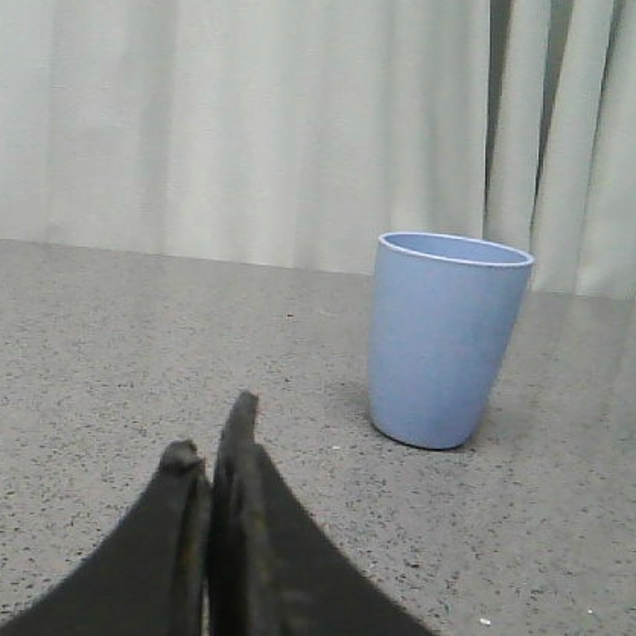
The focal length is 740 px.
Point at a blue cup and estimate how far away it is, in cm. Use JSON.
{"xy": [446, 338], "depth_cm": 37.2}
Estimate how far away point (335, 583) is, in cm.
7.9
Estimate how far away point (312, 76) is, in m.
0.740
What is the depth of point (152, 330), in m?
0.552
